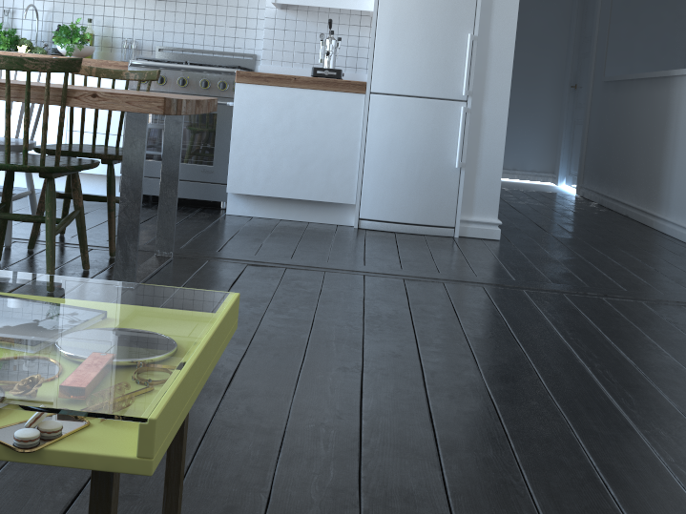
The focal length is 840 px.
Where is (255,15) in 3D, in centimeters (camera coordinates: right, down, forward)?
(-61, -166, 565)

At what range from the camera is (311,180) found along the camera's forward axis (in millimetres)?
5019

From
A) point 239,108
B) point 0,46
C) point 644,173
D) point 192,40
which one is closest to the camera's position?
point 239,108

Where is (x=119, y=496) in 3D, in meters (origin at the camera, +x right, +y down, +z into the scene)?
(-0.41, 0.44, 1.61)

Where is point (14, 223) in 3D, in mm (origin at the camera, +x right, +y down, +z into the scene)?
(-1642, -168, 4204)

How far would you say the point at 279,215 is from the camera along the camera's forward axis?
5.13 meters

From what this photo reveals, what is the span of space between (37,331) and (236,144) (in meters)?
3.35

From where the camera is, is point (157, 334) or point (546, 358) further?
point (157, 334)

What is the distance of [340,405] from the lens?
2170mm

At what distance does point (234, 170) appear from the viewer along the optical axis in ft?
16.5

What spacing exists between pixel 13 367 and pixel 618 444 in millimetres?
6998

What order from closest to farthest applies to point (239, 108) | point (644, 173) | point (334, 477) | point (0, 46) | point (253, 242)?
1. point (334, 477)
2. point (253, 242)
3. point (239, 108)
4. point (0, 46)
5. point (644, 173)

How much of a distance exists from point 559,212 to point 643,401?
4.62 meters

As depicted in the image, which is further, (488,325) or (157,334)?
(157,334)

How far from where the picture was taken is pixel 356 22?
5506mm

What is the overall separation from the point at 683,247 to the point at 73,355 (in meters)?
5.35

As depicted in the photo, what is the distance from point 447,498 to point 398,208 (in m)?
3.34

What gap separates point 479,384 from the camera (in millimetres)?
2427

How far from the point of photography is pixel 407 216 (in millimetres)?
5010

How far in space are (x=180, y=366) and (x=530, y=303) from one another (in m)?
5.35

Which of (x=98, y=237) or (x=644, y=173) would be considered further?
(x=644, y=173)

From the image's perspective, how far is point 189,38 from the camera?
5.70 m

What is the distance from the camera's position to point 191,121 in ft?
16.9
